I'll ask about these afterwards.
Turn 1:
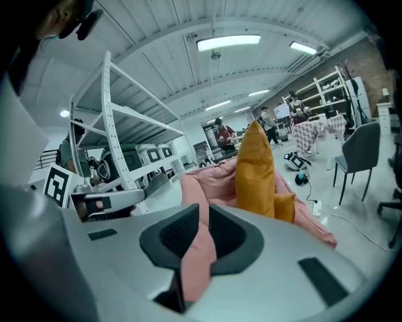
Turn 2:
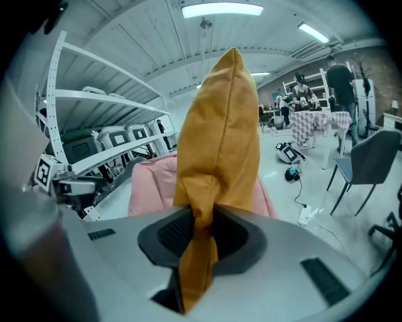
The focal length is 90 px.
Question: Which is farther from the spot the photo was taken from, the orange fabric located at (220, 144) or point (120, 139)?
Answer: point (120, 139)

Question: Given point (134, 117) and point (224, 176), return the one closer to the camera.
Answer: point (224, 176)

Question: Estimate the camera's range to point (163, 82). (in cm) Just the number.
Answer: 264.6

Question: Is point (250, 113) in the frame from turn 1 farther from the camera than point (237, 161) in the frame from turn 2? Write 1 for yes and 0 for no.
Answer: 1

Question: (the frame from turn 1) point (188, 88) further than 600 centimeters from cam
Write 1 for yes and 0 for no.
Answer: 0

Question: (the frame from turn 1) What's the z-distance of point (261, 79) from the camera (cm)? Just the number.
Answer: 292.9

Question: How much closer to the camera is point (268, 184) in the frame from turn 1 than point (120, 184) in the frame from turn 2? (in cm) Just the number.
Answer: 80.5

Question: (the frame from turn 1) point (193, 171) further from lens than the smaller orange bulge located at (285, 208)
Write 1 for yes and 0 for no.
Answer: 1

